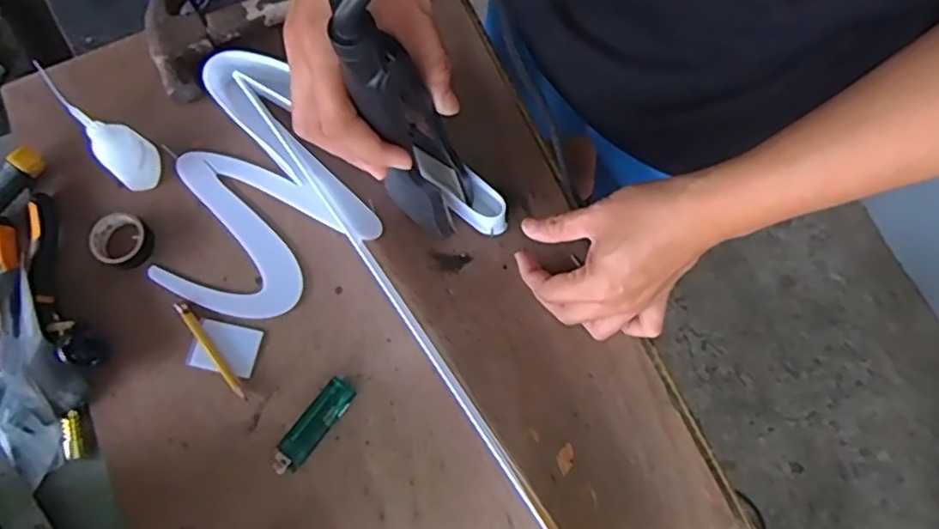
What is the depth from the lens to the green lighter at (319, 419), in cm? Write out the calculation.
Edge pixels: (349, 382), (276, 472)
True size parallel to the image plane ≈ 9.0 cm
Size in the image = √((349 − 276)² + (472 − 382)²) = 116 px
Focal length ≈ 660 px
Distance from the camera = focal length × true size / size in the image = 660 × 9.0 / 116 = 51.2 cm
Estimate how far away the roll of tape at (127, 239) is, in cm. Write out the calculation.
Edge pixels: (87, 240), (153, 240)
True size parallel to the image plane ≈ 5.5 cm
Size in the image = 153 − 87 = 66 px
Distance from the camera = focal length × true size / size in the image = 660 × 5.5 / 66 = 55.0 cm
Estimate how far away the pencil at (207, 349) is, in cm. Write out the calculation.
Edge pixels: (178, 302), (244, 399)
True size parallel to the image plane ≈ 9.4 cm
Size in the image = √((244 − 178)² + (399 − 302)²) = 117 px
Distance from the camera = focal length × true size / size in the image = 660 × 9.4 / 117 = 53.0 cm
